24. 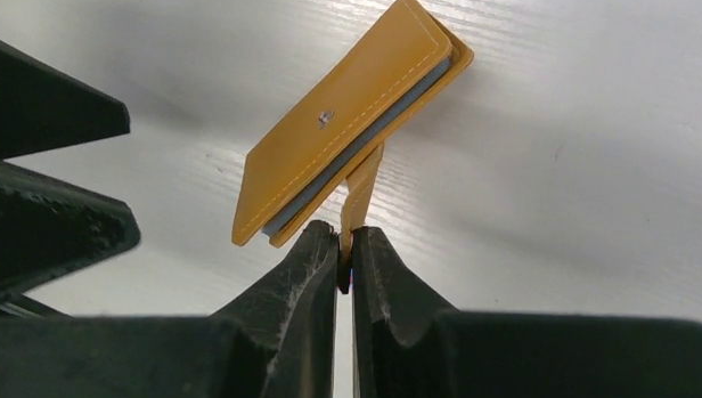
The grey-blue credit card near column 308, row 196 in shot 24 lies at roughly 17.1 cm from the camera.
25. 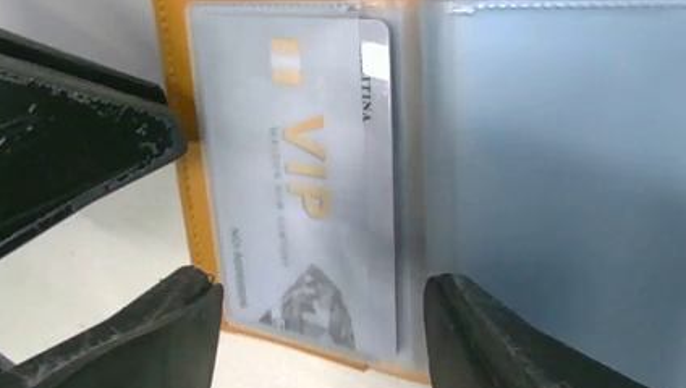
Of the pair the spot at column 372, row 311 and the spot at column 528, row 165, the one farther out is the spot at column 372, row 311.
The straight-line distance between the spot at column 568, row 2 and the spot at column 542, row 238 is 4.7 cm.
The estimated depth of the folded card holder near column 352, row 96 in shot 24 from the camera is 17.1 cm.
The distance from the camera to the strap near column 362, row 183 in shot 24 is 16.0 cm.
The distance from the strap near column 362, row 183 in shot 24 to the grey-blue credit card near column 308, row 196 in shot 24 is 2.2 cm.
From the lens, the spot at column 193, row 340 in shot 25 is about 13.0 cm away.
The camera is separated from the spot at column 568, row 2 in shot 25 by 12.8 cm.
